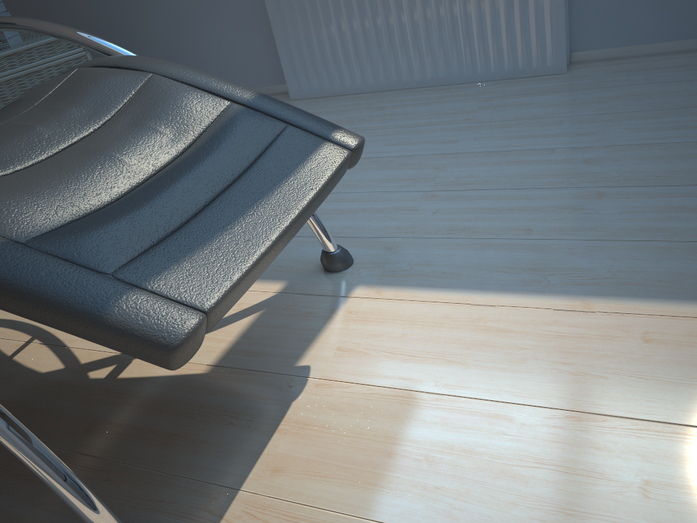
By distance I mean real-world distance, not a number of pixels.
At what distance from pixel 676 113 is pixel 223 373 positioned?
148 centimetres

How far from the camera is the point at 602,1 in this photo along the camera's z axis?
220 cm

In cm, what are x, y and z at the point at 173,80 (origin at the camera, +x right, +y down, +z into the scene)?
(-34, -35, 118)

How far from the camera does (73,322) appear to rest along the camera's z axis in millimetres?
696

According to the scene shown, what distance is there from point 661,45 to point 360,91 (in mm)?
1167

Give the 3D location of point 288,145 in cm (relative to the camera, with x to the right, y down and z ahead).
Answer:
(-11, -21, 107)

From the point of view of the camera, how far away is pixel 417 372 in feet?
3.49

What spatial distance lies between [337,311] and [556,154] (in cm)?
84

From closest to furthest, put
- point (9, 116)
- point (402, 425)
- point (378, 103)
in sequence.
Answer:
point (402, 425), point (9, 116), point (378, 103)

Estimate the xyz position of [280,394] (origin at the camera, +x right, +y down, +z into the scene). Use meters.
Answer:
(-0.12, 0.24, 1.09)

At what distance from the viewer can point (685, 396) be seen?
0.90m

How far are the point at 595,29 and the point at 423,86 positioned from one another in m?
0.67

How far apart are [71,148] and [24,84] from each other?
1659 mm

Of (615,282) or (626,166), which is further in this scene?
(626,166)

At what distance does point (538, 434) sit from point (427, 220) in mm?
729

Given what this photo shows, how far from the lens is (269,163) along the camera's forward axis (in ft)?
3.37

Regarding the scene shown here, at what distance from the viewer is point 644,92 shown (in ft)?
6.37

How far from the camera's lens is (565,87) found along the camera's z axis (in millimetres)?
2136

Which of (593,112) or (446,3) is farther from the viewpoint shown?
(446,3)

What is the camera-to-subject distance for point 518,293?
3.91 ft

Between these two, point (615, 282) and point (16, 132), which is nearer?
point (16, 132)

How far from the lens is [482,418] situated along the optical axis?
3.09 ft

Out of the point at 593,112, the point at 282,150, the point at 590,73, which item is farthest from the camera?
the point at 590,73
